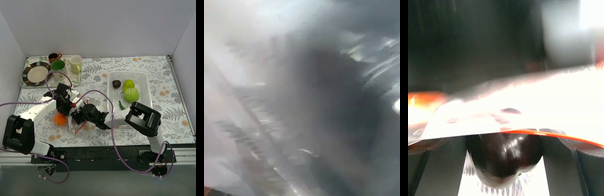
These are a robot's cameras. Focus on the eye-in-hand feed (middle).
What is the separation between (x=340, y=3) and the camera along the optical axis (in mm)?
163

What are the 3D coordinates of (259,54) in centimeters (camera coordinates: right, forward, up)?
(-1.8, 16.6, 1.8)

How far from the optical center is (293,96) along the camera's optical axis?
0.576 feet

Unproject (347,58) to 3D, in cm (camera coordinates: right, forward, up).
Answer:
(1.8, 17.3, 1.6)

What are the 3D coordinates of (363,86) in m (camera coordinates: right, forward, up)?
(0.025, 0.178, 0.004)

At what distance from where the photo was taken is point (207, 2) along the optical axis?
15.2 cm

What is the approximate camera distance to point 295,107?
178 millimetres

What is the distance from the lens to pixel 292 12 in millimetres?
160

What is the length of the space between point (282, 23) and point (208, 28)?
0.029 meters

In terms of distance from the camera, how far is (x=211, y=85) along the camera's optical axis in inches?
6.46

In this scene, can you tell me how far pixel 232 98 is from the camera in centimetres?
16.8

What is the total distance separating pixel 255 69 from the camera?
168 mm

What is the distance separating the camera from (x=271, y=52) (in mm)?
166
